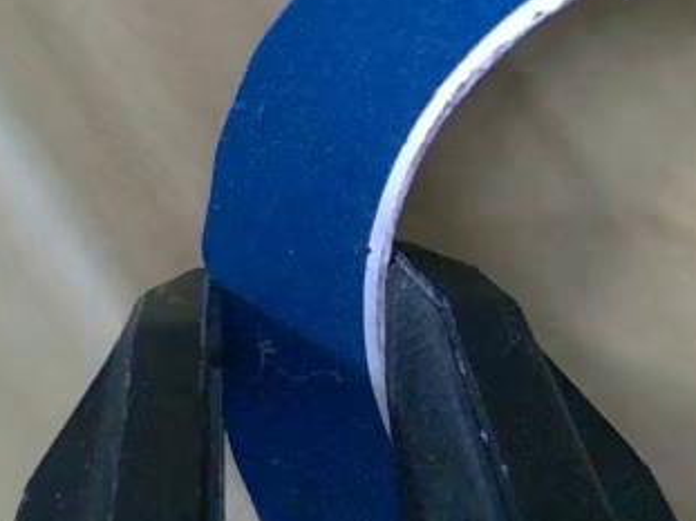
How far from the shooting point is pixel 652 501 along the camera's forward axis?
0.07 metres

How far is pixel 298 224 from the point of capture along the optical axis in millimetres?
95

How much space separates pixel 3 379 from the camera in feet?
0.39

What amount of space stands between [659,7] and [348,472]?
63mm

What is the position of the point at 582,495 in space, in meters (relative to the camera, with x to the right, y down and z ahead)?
(0.016, 0.017, 0.067)

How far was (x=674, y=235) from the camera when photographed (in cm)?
10.9

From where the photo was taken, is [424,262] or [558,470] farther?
[424,262]

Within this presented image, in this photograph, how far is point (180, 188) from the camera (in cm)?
11.2

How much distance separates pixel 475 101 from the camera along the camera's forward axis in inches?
4.17

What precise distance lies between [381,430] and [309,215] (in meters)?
0.02

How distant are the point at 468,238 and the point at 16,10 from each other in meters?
0.06

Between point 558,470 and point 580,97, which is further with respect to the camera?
point 580,97

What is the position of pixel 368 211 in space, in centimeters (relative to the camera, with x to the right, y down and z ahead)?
(0.2, -0.5, 9.5)

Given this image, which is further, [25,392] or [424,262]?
[25,392]

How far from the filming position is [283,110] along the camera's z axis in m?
0.10

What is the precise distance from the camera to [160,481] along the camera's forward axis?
0.06 meters

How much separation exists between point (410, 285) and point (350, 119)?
0.02 metres

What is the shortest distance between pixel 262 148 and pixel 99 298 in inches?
1.36

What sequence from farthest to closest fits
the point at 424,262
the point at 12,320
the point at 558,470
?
the point at 12,320 → the point at 424,262 → the point at 558,470

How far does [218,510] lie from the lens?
66 millimetres

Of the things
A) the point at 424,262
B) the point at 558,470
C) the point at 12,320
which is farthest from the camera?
the point at 12,320

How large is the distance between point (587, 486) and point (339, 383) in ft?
0.11

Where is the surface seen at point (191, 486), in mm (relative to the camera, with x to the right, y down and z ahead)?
(-11, 17, 65)
